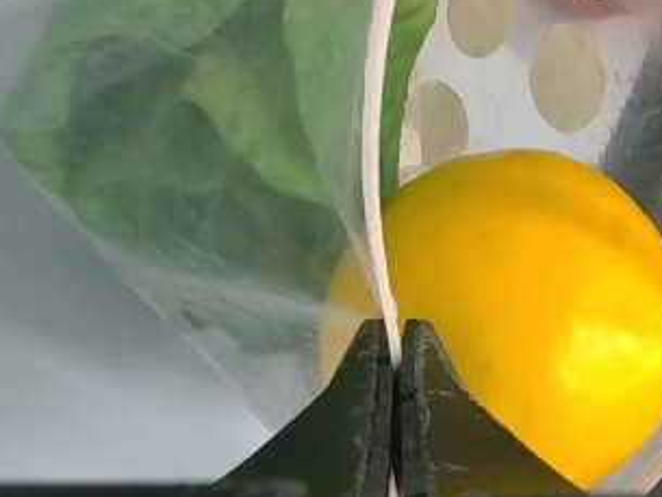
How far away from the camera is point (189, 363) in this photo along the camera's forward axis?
0.999 ft

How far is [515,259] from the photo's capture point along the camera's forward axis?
0.506 feet

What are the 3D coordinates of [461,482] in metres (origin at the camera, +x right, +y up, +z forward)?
(0.012, -0.022, 0.081)

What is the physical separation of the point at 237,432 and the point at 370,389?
0.215 m

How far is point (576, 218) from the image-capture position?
0.527 ft

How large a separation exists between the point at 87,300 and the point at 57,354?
0.019 metres

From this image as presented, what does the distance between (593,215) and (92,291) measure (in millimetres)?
179

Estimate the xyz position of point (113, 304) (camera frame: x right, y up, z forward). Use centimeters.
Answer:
(-7.1, -1.8, 28.9)

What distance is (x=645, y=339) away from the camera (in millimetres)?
156

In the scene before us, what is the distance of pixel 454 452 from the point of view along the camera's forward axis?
0.089 meters

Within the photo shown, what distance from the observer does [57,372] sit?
28.1 cm

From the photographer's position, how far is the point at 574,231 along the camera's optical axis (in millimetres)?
159

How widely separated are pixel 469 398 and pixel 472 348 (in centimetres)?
4.4

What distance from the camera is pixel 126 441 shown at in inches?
11.59

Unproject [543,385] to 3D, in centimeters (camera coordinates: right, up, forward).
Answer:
(3.8, -2.4, 15.1)

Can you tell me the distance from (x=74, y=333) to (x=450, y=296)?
168 mm

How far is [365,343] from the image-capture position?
13.3cm

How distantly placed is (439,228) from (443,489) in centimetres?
8.3
